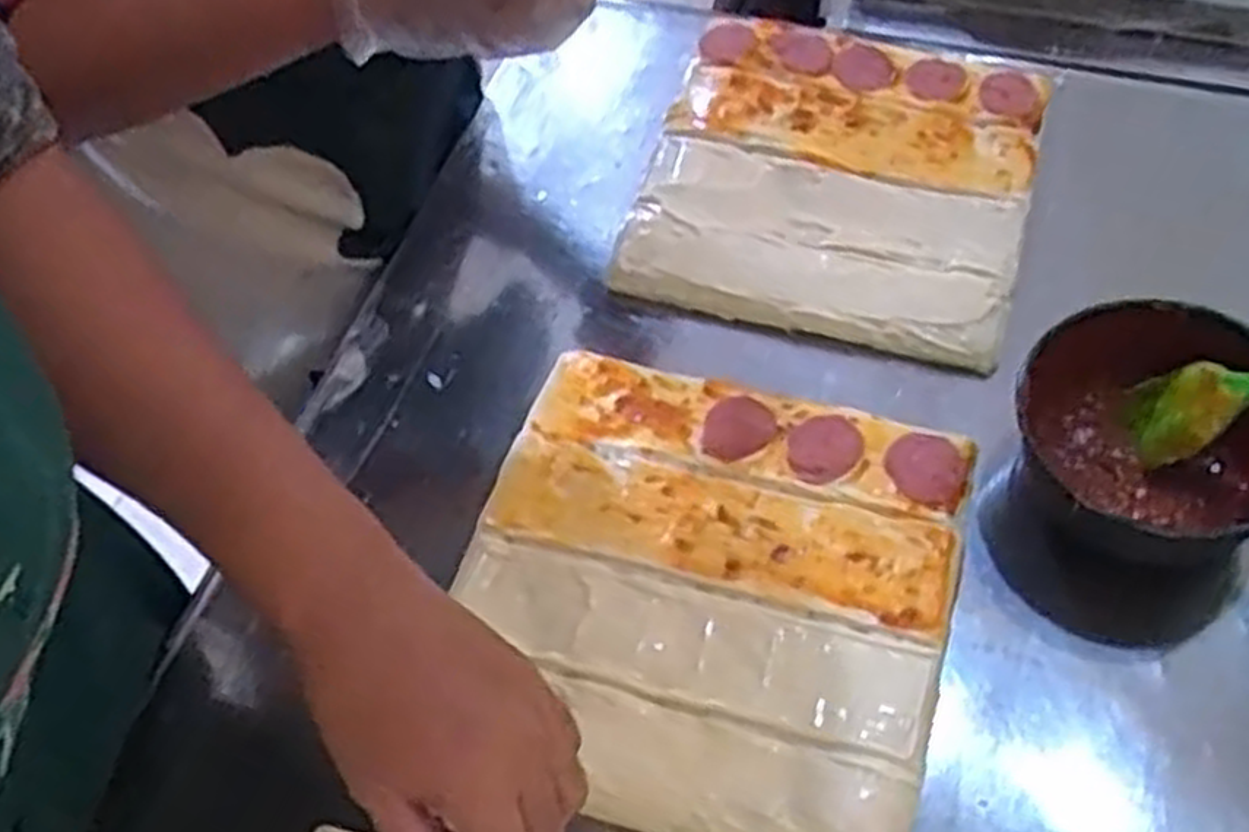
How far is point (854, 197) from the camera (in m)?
0.692
